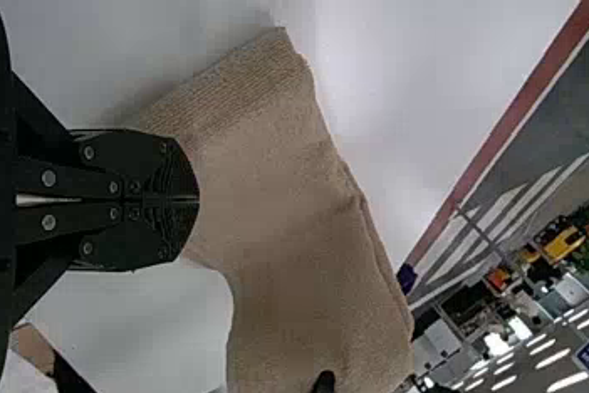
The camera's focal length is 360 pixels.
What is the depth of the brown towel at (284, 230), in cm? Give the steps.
True size ≈ 16.3 cm
Opposite edges: (198, 261), (364, 202)
Apparent size = √((364 − 198)² + (261 − 202)²) = 176 px
Depth = focal length × true size ÷ apparent size = 360 × 16.3 ÷ 176 = 33.3 cm
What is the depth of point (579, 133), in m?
4.258
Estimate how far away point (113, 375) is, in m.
0.455
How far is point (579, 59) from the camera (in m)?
2.721
